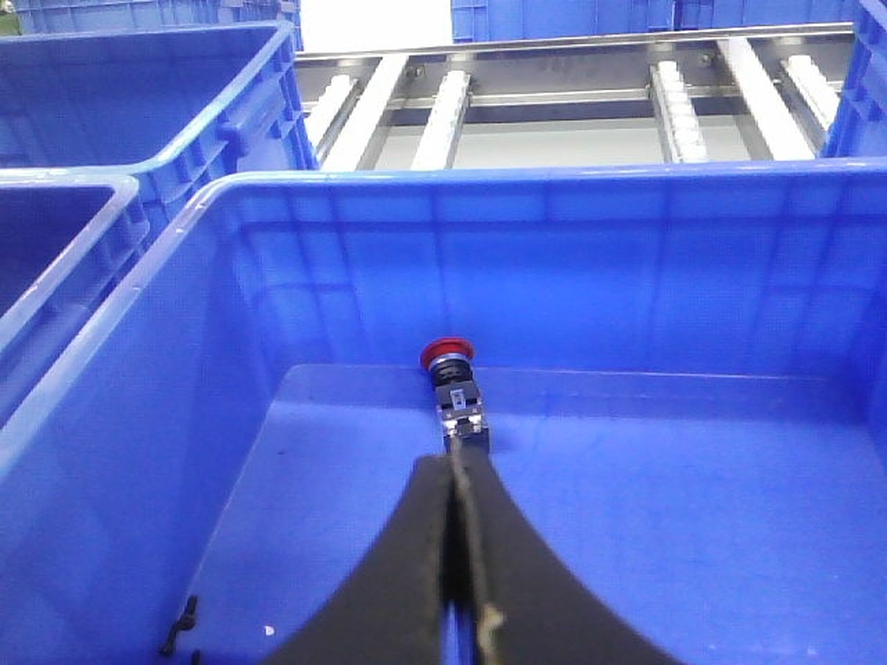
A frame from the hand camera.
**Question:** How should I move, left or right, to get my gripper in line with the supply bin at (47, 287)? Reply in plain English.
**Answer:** The side of the gripper that the supply bin at (47, 287) is on is the left.

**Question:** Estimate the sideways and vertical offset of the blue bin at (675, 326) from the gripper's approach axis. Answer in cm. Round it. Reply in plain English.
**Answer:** In gripper coordinates, pointing the fingers straight at the blue bin at (675, 326) calls for a shift of 15 cm right and 10 cm down.

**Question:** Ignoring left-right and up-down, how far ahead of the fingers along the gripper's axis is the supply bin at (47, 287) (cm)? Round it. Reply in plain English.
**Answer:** Along the tool axis, the supply bin at (47, 287) sits beyond the tool tip by 24 cm.

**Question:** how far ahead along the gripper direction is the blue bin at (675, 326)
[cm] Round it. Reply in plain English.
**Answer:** In the pointing direction, the distance still to close between the jaws and the blue bin at (675, 326) is 33 cm.

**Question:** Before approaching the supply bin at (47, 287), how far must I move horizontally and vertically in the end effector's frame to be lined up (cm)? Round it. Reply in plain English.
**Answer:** In the gripper's own frame, pointing the fingers straight at the supply bin at (47, 287) calls for a shift of 21 cm left and 4 cm down.

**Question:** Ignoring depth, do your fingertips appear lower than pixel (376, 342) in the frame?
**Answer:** Yes.

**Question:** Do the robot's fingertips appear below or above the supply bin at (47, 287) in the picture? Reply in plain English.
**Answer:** In the picture, the robot's fingertips are below the supply bin at (47, 287).

